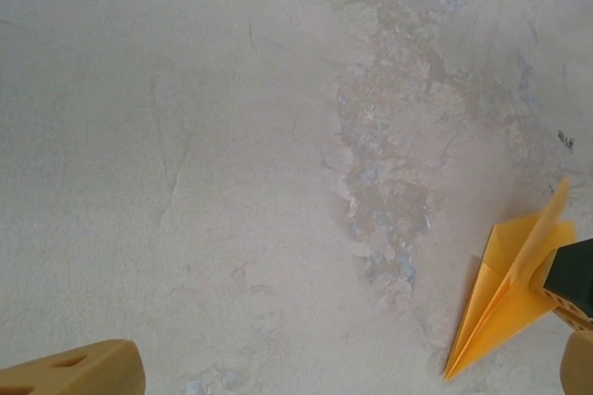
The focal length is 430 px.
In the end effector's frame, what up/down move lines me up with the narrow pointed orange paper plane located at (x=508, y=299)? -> 15.3 centimetres down
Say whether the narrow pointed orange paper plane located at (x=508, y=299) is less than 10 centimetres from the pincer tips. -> no
